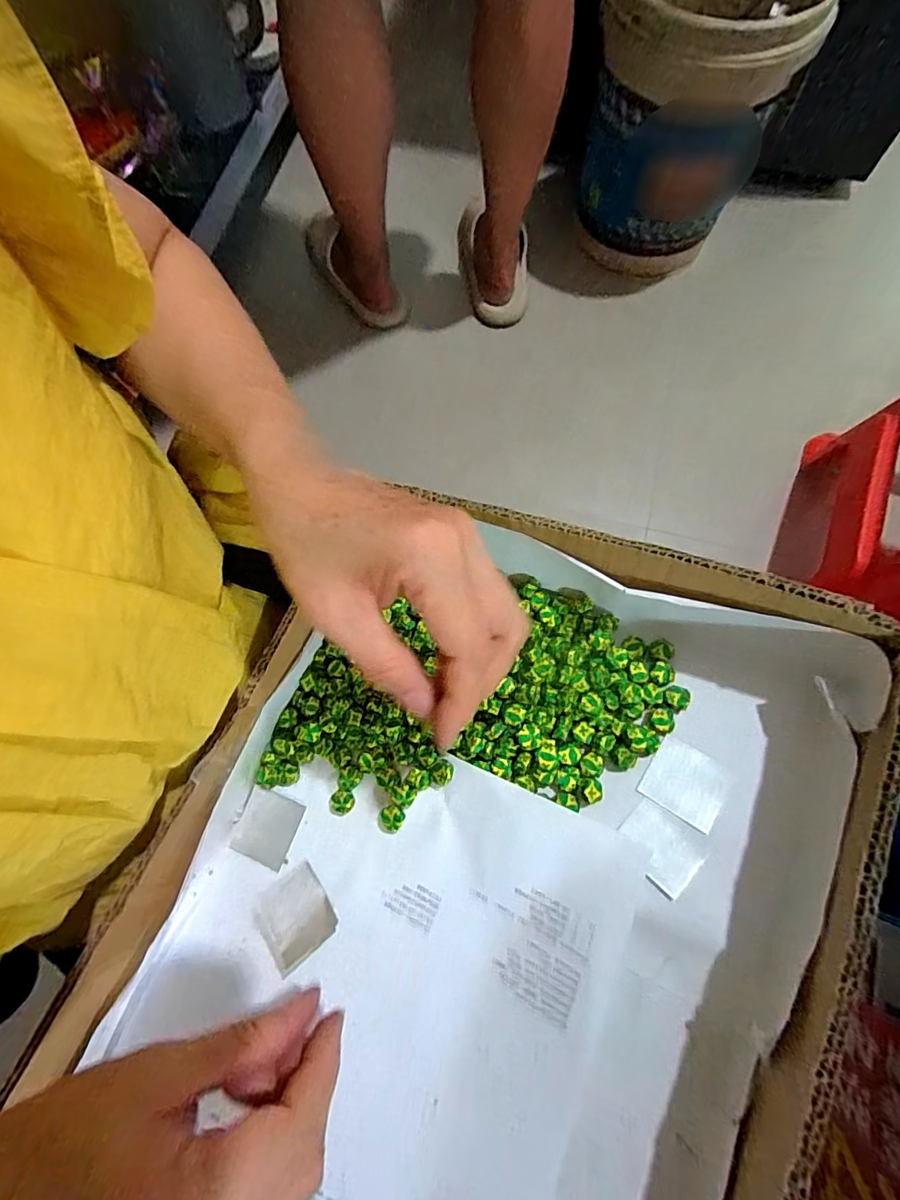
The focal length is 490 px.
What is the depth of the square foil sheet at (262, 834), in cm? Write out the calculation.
Endpoints: (283, 795), (252, 861)
Real size ≈ 4.2 cm
Size in pixels = √((283 − 252)² + (861 − 795)²) = 73 px
Distance from the camera = focal length × real size ÷ size in pixels = 490 × 4.2 ÷ 73 = 28.2 cm
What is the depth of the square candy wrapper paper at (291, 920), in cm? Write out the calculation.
Endpoints: (274, 881), (316, 951)
Real size ≈ 4.4 cm
Size in pixels = √((316 − 274)² + (951 − 881)²) = 82 px
Distance from the camera = focal length × real size ÷ size in pixels = 490 × 4.4 ÷ 82 = 26.3 cm
